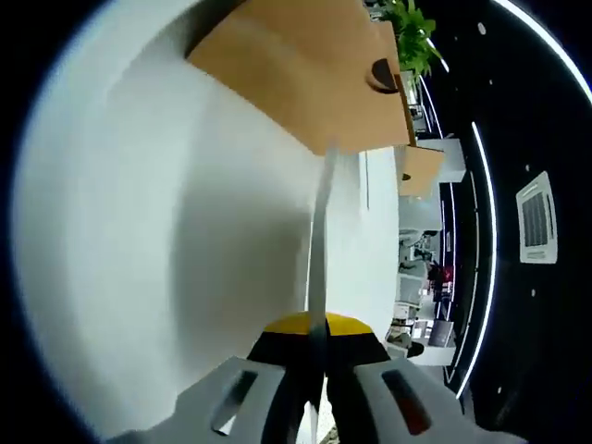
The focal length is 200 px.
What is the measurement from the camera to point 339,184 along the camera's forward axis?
239 millimetres

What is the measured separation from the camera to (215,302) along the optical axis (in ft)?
0.303

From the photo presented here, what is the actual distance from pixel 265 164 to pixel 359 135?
0.289ft

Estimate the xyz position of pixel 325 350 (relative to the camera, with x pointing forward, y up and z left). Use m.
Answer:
(0.073, -0.055, -0.007)

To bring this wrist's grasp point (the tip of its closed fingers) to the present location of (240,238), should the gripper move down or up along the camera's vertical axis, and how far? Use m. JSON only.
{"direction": "up", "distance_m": 0.048}

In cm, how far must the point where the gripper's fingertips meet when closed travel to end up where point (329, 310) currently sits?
9.3

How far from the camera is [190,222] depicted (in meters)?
0.082

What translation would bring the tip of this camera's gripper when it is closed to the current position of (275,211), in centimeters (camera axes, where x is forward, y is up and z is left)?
(1.0, 6.6, 3.6)

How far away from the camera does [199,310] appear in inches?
3.26

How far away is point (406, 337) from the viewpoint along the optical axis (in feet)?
6.829

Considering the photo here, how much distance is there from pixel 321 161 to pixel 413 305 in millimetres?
2487

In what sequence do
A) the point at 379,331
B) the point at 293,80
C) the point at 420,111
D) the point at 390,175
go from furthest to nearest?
the point at 420,111
the point at 390,175
the point at 379,331
the point at 293,80

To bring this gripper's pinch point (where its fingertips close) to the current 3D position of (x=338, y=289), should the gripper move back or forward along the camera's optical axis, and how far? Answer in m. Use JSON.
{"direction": "forward", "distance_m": 0.100}

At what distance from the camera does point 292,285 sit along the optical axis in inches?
6.05

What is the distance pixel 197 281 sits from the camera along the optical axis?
84 millimetres

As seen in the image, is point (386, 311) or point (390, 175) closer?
point (386, 311)

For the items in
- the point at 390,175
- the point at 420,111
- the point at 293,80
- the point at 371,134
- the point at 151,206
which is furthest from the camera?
the point at 420,111

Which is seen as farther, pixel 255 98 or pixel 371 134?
pixel 371 134

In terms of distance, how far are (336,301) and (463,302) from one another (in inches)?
224.25

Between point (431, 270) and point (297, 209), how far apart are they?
3.110 meters

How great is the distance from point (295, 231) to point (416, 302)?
8.062 feet

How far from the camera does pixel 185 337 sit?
7.2 cm

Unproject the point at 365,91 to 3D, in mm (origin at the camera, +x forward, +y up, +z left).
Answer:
(104, 90, -37)

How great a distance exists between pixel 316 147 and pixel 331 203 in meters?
0.065

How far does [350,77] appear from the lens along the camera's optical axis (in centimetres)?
9.4

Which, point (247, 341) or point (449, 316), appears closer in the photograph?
point (247, 341)

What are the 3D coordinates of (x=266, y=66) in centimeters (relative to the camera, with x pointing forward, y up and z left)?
(8.7, 9.8, 2.6)
